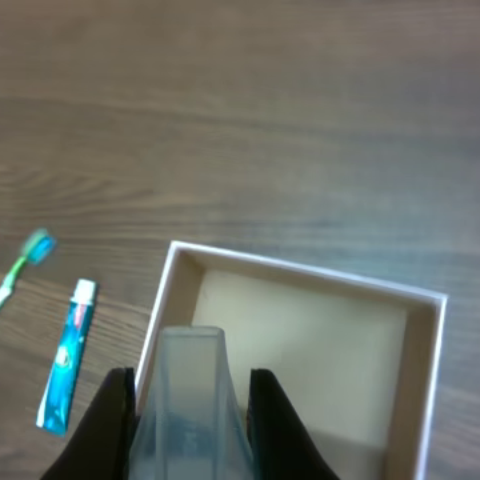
How far ahead along the tool axis is the box located at x=334, y=327 from the TCP in millimeters? A rough figure will do. Just the number. Answer: 239
Should the end effector go left or right so it's aligned with the box located at x=334, y=327? Answer: right
Is the separation between the toothpaste tube located at x=52, y=418 and the tool tip below 800 millimeters? (Y/N) Answer: Y
